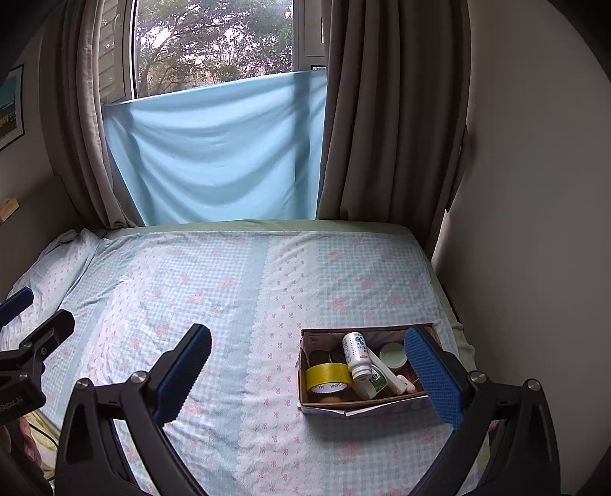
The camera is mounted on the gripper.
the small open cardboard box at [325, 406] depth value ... 0.375 m
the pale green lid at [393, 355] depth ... 0.496 m
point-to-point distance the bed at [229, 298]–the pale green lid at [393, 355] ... 0.494 m
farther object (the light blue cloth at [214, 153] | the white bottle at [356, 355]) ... The light blue cloth
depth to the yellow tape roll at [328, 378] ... 0.423 m
